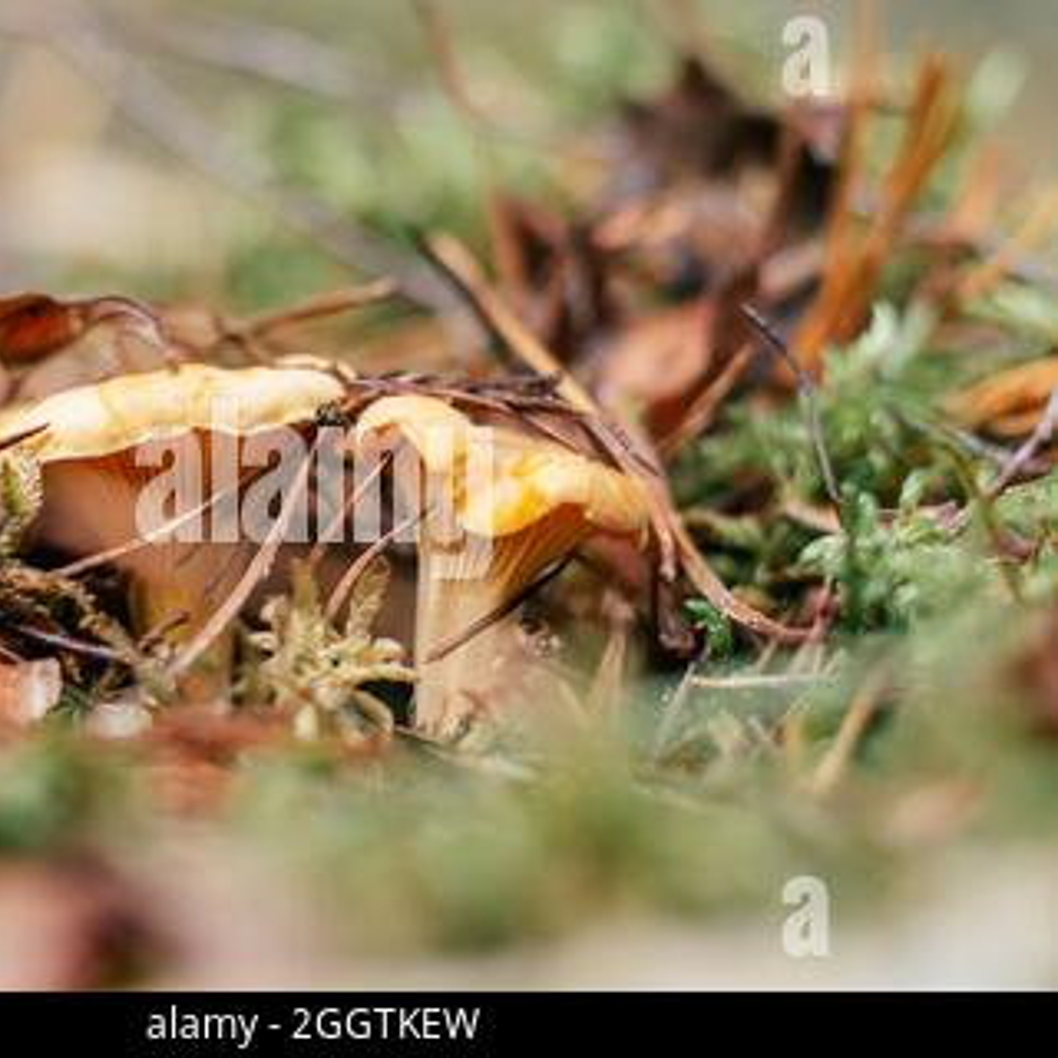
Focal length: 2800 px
What's the distance from my viewpoint to the thin stick at (249, 576) (centimeters)?
=> 31.2 cm
Let me know the depth of the yellow mushroom cap at (166, 408). Use centimeters.
=> 30.1 cm
Estimate the camera's range to the cluster of mushrooms. Use centimeters.
=> 30.4 cm
Camera-to-spot at (662, 613) range (centimeters)?
=> 32.1 cm
distance from camera to the spot at (910, 474) (centimeters)?
=> 33.5 cm
I need to know if the spot at (497, 481) is closer than 20 cm to the camera. (yes/no)
=> no
